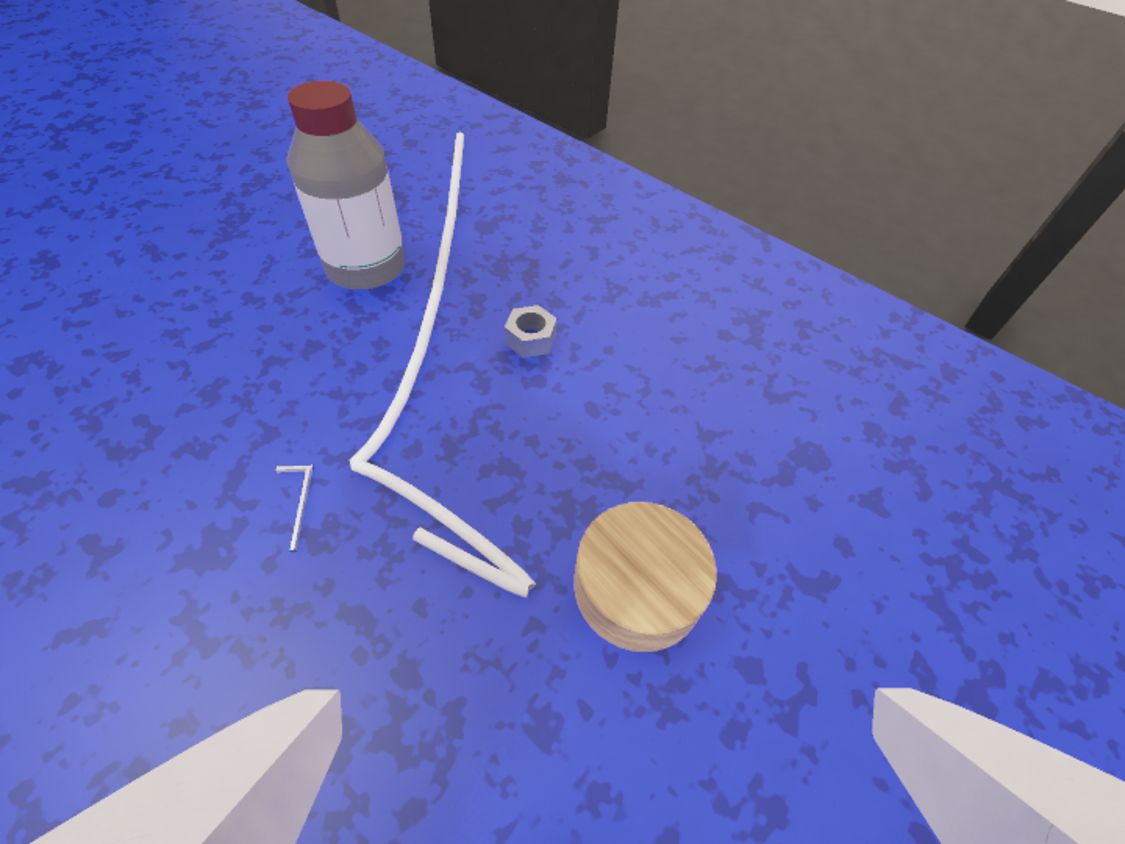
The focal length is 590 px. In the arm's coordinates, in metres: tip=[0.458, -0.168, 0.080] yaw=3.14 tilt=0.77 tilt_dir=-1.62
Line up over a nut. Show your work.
Nut: at (530, 322)
Where the gripper would land, going straight down: (574, 776)
Offset right in the image ≈ -0.021 m
Offset up in the image ≈ 0.223 m
Image right, in the arm's axes = (cos(yaw), sin(yaw)) = (cos(3.14), sin(3.14)) = (-1.000, 0.002)
Image up, in the arm's axes = (-sin(yaw), cos(yaw)) = (-0.002, -1.000)
Move = offset right × image right + offset up × image up = -0.021 × (-1.000, 0.002) + 0.223 × (-0.002, -1.000) = (0.021, -0.223) m
Goal = tip + move = (0.458, -0.168) + (0.021, -0.223) = (0.479, -0.391) m
Distance to move = √(0.021² + (-0.223)²) = 0.224 m
Lined up to begin with (within 0.02 m)? 0.224 ≥ 0.02, so no
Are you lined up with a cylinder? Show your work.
Cylinder: at (642, 575)
Where the gripper would land, going straight down: (574, 776)
Offset right in the image ≈ 0.027 m
Offset up in the image ≈ 0.064 m
Image right, in the arm's axes = (cos(yaw), sin(yaw)) = (cos(3.14), sin(3.14)) = (-1.000, 0.002)
Image up, in the arm's axes = (-sin(yaw), cos(yaw)) = (-0.002, -1.000)
Move = offset right × image right + offset up × image up = 0.027 × (-1.000, 0.002) + 0.064 × (-0.002, -1.000) = (-0.027, -0.064) m
Goal = tip + move = (0.458, -0.168) + (-0.027, -0.064) = (0.431, -0.232) m
Distance to move = √((-0.027)² + (-0.064)²) = 0.069 m
Lined up (within 0.02 m)? 0.069 ≥ 0.02, so no
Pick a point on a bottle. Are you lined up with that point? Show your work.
Bottle: at (344, 188)
Where the gripper would land, going straight down: (574, 776)
Offset right in the image ≈ -0.117 m
Offset up in the image ≈ 0.255 m
Image right, in the arm's axes = (cos(yaw), sin(yaw)) = (cos(3.14), sin(3.14)) = (-1.000, 0.002)
Image up, in the arm's axes = (-sin(yaw), cos(yaw)) = (-0.002, -1.000)
Move = offset right × image right + offset up × image up = -0.117 × (-1.000, 0.002) + 0.255 × (-0.002, -1.000) = (0.116, -0.255) m
Goal = tip + move = (0.458, -0.168) + (0.116, -0.255) = (0.574, -0.423) m
Distance to move = √(0.116² + (-0.255)²) = 0.280 m
Lined up (within 0.02 m)? 0.280 ≥ 0.02, so no
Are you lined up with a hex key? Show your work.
Hex key: at (302, 500)
Where the gripper would land, going straight down: (574, 776)
Offset right in the image ≈ -0.121 m
Offset up in the image ≈ 0.107 m
Image right, in the arm's axes = (cos(yaw), sin(yaw)) = (cos(3.14), sin(3.14)) = (-1.000, 0.002)
Image up, in the arm's axes = (-sin(yaw), cos(yaw)) = (-0.002, -1.000)
Move = offset right × image right + offset up × image up = -0.121 × (-1.000, 0.002) + 0.107 × (-0.002, -1.000) = (0.121, -0.107) m
Goal = tip + move = (0.458, -0.168) + (0.121, -0.107) = (0.579, -0.275) m
Distance to move = √(0.121² + (-0.107)²) = 0.162 m
Lined up (within 0.02 m)? 0.162 ≥ 0.02, so no
